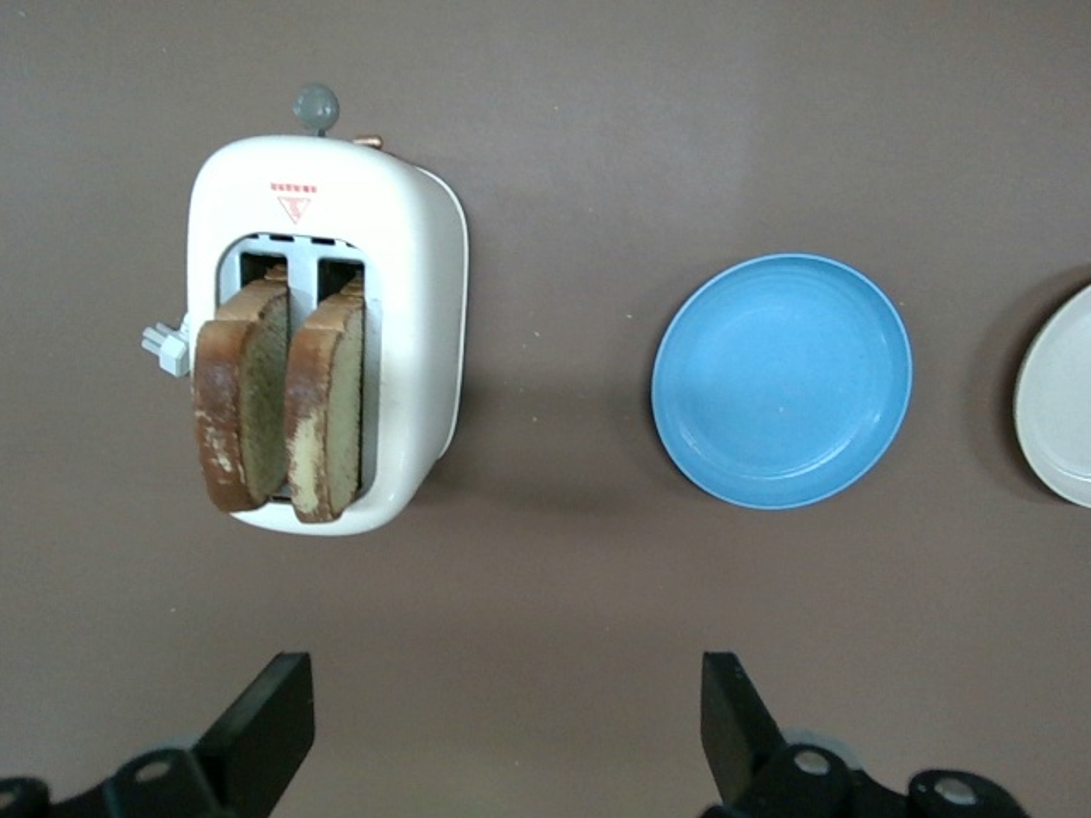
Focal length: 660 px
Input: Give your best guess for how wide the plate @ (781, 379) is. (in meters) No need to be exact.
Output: 0.20 m or so.
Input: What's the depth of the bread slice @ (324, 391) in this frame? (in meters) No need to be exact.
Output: Roughly 0.29 m.
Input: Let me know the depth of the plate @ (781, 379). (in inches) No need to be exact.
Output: 21 in.
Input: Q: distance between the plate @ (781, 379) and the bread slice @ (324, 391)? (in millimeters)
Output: They're about 364 mm apart.
